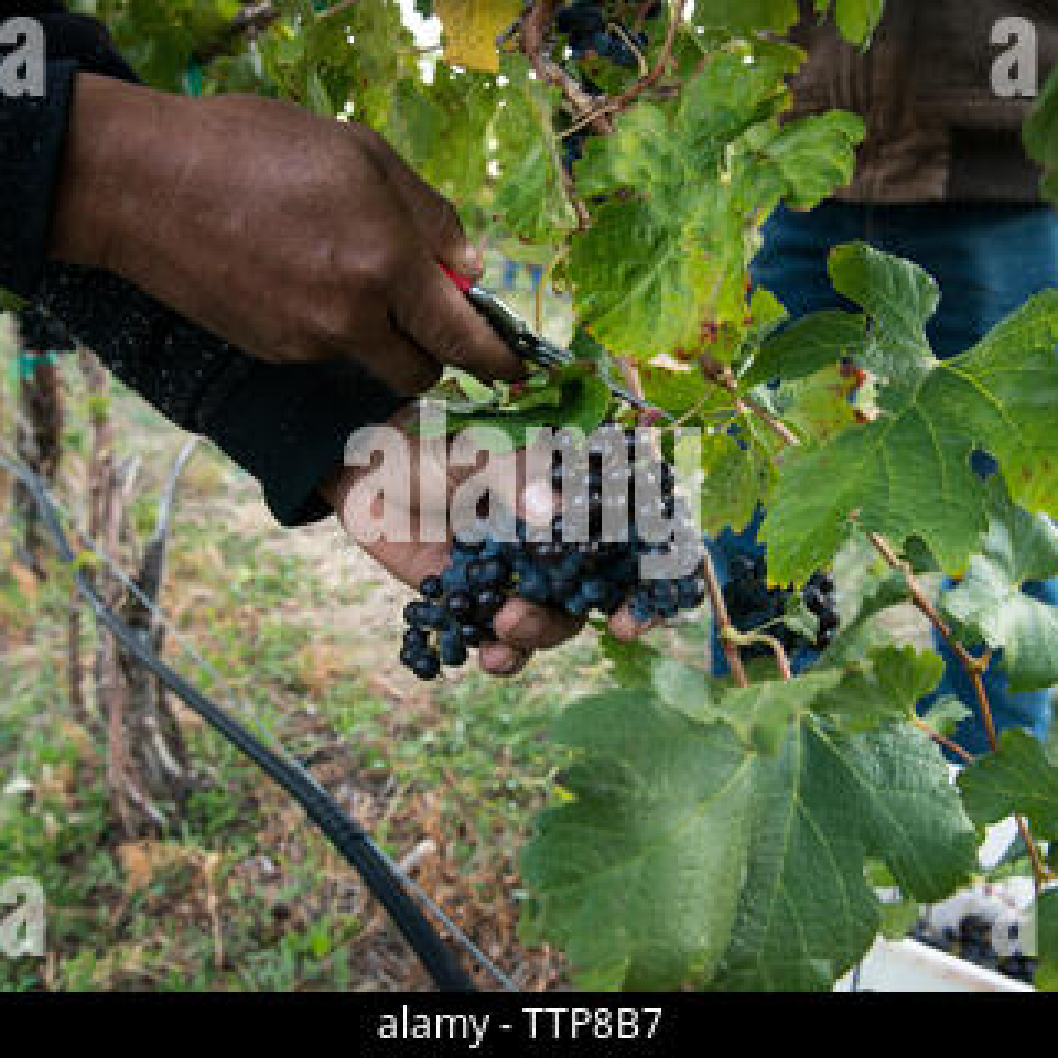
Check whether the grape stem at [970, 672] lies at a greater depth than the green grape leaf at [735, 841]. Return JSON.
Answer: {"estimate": true}
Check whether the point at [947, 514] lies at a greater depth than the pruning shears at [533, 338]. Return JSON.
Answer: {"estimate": false}
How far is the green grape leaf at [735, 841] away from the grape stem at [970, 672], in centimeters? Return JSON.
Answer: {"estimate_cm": 13.9}
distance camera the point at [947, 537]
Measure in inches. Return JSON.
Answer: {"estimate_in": 14.7}
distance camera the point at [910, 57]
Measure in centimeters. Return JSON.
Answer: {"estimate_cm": 61.4}
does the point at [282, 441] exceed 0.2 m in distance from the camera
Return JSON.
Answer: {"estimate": true}
